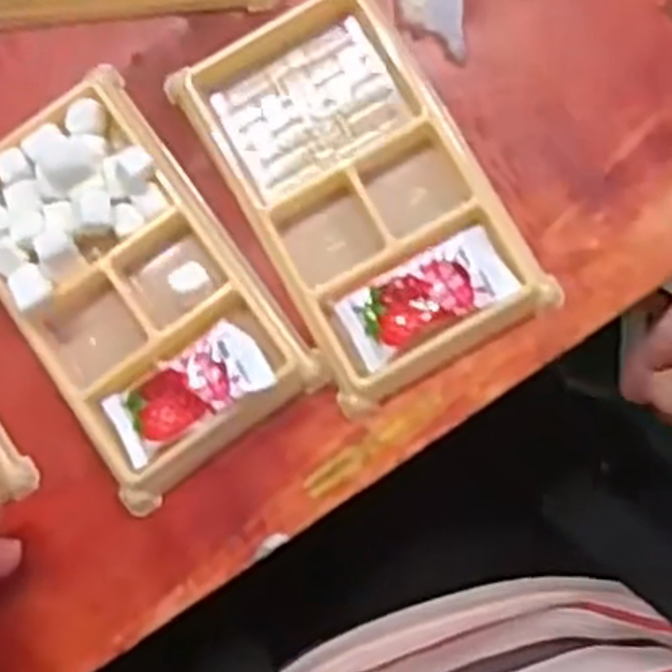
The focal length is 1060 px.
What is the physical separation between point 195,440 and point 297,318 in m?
0.054

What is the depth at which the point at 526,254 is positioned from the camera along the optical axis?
34.8 centimetres

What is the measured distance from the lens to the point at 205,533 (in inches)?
13.93

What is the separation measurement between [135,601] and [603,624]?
0.155 meters

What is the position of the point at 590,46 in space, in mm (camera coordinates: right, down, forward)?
(88, -100, 368)

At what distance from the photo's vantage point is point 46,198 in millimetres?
373

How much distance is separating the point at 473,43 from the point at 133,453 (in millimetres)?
183

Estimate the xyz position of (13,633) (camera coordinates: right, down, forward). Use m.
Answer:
(-0.108, 0.100, 0.359)

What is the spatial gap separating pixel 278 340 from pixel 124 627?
4.23 inches

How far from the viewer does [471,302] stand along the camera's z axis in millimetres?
344

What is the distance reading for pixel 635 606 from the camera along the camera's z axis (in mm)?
363

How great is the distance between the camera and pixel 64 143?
1.225ft

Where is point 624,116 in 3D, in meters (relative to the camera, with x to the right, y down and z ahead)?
(0.099, -0.075, 0.362)

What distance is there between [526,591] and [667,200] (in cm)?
14.2

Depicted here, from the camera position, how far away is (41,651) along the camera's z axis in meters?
0.357

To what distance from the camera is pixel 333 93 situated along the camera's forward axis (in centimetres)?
37.9

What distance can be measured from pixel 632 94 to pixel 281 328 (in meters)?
0.144

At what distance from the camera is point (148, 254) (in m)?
0.369
